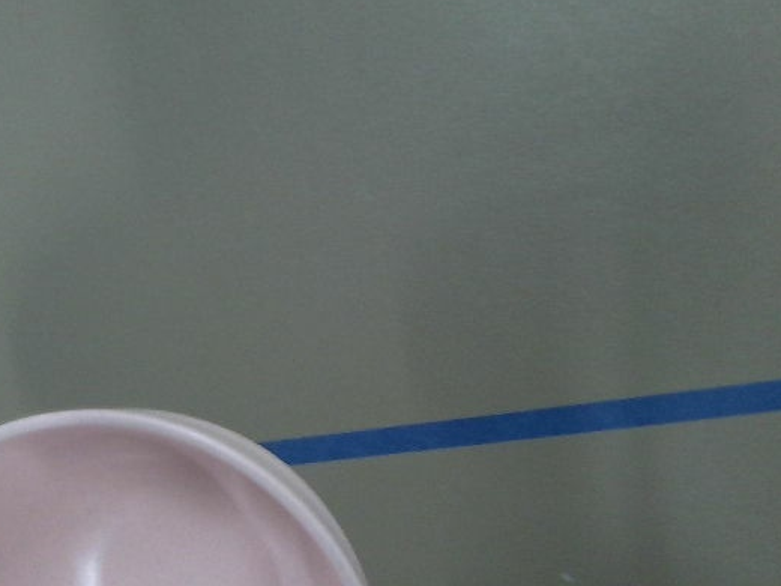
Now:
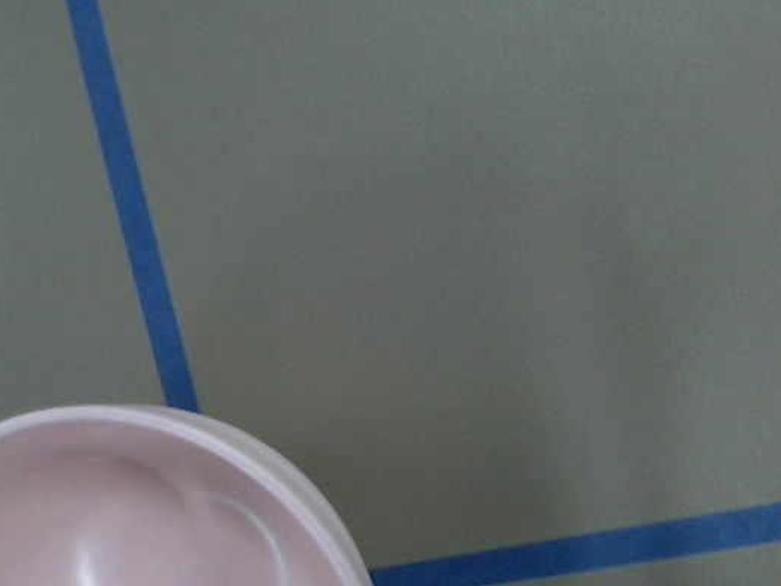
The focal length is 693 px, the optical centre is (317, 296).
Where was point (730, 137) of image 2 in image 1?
[255, 185]
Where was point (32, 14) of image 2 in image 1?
out of view
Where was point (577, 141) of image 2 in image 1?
[166, 180]
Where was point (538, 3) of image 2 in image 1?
[150, 85]
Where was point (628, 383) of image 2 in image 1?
[185, 344]
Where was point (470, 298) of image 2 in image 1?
[97, 279]
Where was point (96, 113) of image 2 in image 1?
out of view
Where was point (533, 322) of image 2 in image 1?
[133, 298]
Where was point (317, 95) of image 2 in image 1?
[16, 133]
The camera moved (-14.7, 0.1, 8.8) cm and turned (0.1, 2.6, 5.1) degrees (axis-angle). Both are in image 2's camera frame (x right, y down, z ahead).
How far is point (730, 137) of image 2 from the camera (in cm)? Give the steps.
Same point in image 1: (255, 185)
Lens distortion: small
With the camera's turn undone = (255, 185) rotated by (-0.1, -2.6, -5.1) degrees = (214, 193)
Disparity in x = 214 − 730 = -516 px
Pixels from centre = 214 − 317 = -103 px
Depth = (focal length × move right − pixels from centre × move ahead) ÷ disparity = (693 × (-14.7) − (-103) × 8.8) ÷ (-516) = (-10187.1 − (-906.4)) ÷ (-516) = -9280.7 ÷ (-516) = 18.0 cm
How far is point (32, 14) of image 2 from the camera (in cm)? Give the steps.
Same point in image 1: out of view, so can't triangulate
Estimated depth ≈ 21.7 cm
